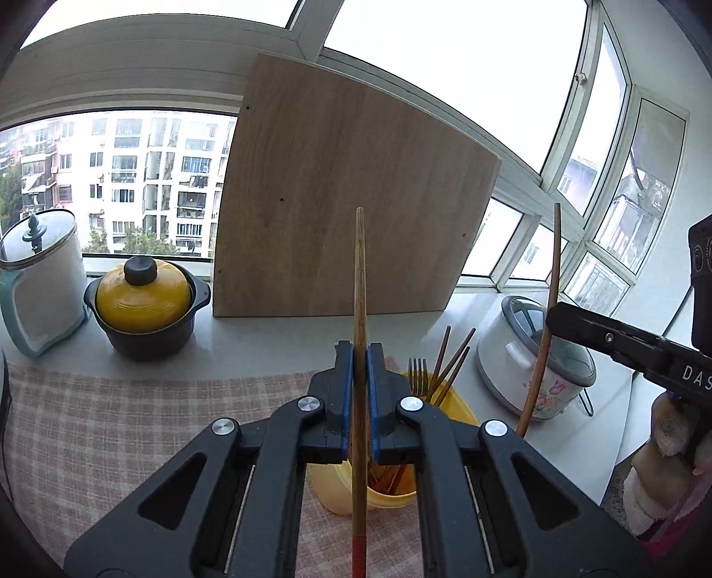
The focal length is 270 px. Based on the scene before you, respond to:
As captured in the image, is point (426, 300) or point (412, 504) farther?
point (426, 300)

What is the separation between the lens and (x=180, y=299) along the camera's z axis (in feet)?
1.01

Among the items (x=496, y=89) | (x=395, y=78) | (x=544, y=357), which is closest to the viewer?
(x=544, y=357)

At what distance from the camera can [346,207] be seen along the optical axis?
43.2 cm

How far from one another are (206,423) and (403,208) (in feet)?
1.52

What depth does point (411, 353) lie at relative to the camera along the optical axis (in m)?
0.51

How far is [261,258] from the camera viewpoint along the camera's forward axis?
1.341ft

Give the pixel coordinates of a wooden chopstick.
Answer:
[359,284]

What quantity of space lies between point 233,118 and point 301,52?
158mm

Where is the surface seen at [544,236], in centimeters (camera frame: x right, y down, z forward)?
(88.6, -20.9, 106.8)

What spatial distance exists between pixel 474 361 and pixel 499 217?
529 mm

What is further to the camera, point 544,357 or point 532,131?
point 532,131

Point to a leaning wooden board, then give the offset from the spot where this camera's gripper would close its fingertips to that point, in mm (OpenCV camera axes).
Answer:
[347,200], offset (-15, -164, 296)

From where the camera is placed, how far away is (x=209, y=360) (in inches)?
13.47

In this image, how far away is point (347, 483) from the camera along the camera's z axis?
0.15 m

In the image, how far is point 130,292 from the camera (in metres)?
0.26

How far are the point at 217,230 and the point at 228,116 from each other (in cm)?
19.7

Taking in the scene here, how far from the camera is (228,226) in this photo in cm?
36.1

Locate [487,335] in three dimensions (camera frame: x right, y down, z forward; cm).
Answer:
(27.2, 11.5, 52.0)

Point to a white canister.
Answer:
(42, 275)

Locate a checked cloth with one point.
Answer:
[111,427]

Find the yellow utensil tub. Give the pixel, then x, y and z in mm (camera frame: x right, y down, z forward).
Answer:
(459, 411), at (104, 134, 244)

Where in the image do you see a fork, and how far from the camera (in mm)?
(417, 371), 263 mm
